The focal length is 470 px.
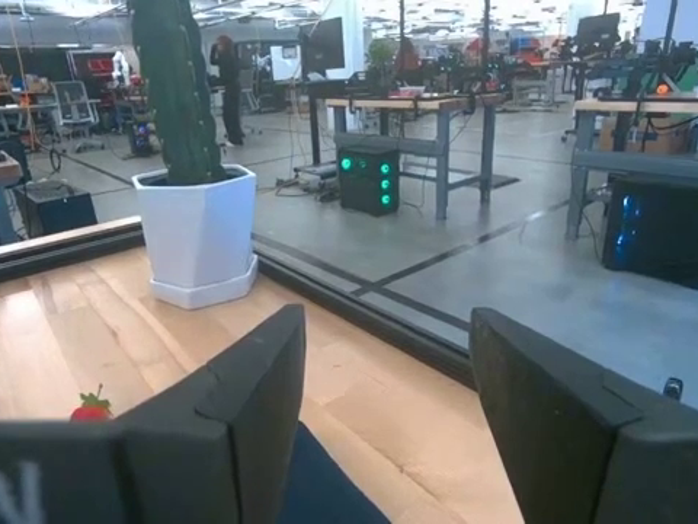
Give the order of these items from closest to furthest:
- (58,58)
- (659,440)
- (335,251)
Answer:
1. (659,440)
2. (335,251)
3. (58,58)

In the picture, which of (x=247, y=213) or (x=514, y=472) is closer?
(x=514, y=472)

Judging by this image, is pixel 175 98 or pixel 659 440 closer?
pixel 659 440

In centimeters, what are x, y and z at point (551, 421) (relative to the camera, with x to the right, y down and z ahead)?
(3.2, 2.5, 7.4)

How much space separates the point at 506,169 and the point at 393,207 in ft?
4.34

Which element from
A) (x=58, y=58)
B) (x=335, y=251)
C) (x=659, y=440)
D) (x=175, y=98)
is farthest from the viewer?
(x=58, y=58)

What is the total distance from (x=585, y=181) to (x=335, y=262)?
4.578ft

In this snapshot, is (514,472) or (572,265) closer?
(514,472)

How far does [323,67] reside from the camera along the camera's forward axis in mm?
3269

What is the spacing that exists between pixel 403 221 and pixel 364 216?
0.920 feet

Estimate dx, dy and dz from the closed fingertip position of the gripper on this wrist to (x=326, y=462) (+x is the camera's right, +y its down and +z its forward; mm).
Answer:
(-24, 110, 195)

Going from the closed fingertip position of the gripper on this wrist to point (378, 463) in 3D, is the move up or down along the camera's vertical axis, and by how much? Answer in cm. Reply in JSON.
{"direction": "down", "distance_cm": 11.8}

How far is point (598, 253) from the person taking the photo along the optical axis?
247.0 cm

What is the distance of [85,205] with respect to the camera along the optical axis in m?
2.11

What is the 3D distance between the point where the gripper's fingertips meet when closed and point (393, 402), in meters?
0.29

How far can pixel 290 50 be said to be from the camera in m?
3.92

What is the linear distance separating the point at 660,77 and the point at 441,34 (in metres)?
2.07

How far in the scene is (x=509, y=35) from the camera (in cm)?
395.4

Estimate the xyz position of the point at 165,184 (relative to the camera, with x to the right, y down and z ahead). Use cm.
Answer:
(-21.3, -9.0, 54.6)

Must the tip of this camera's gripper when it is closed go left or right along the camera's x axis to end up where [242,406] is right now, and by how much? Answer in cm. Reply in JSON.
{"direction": "left", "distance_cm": 2.3}

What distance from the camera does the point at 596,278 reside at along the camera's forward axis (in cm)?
219.8

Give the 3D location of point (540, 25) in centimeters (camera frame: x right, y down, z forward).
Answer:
(157.3, -194.4, 390.1)

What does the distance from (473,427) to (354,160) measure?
2.96 m

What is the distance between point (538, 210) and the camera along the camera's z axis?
307.1cm

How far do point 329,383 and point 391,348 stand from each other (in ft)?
0.26

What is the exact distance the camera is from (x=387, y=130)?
11.363ft

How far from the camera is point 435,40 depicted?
3.81 metres
